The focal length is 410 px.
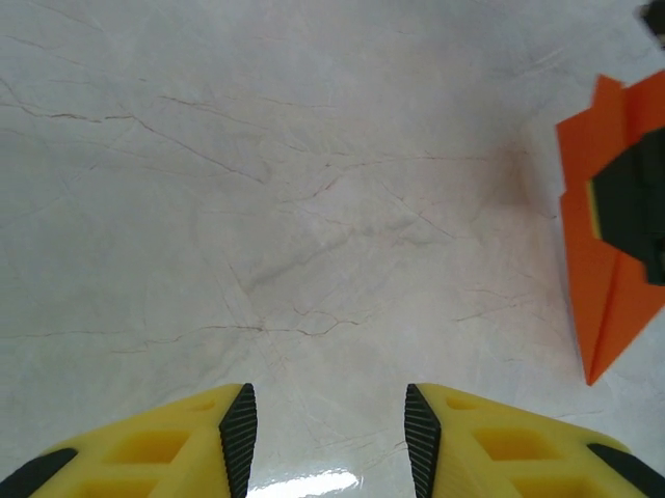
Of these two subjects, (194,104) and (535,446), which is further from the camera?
(194,104)

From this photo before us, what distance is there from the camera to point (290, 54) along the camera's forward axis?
208mm

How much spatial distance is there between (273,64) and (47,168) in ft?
0.368

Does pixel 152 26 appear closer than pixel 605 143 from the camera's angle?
Yes

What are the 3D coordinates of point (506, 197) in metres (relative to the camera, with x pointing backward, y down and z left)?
(-0.280, -0.036, -0.124)

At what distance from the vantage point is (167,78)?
0.175 meters

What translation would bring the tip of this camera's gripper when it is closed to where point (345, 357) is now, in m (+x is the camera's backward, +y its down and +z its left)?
(-0.107, 0.017, -0.008)

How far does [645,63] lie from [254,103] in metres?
0.462

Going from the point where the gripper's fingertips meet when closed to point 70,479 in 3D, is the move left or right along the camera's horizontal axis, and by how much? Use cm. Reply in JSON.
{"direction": "left", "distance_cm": 3.6}

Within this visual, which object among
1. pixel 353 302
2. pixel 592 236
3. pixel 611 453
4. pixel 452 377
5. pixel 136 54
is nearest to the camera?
pixel 611 453

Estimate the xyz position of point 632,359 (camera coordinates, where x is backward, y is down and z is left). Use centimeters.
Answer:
(-33.6, 9.1, -25.5)

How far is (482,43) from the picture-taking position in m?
0.291

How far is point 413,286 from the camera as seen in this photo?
227 mm

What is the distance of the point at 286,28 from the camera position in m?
0.209

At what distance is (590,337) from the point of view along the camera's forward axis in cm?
28.2

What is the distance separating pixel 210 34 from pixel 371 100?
0.092 metres

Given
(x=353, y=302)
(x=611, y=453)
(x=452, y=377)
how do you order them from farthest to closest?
(x=452, y=377), (x=353, y=302), (x=611, y=453)

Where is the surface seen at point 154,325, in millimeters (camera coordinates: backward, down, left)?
(-159, 29, 67)

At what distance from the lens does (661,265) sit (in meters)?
0.176

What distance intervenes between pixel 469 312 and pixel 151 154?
19.4 cm

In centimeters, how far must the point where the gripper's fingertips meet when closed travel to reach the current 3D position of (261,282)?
9.8

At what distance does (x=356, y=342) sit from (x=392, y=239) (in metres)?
0.060

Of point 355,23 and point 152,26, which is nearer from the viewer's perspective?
point 152,26

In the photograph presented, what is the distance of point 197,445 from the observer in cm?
6.3

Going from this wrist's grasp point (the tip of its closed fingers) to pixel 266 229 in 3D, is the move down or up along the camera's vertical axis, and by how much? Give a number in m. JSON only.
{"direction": "up", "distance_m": 0.045}

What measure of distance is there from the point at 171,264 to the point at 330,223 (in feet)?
0.259

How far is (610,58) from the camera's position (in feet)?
1.284
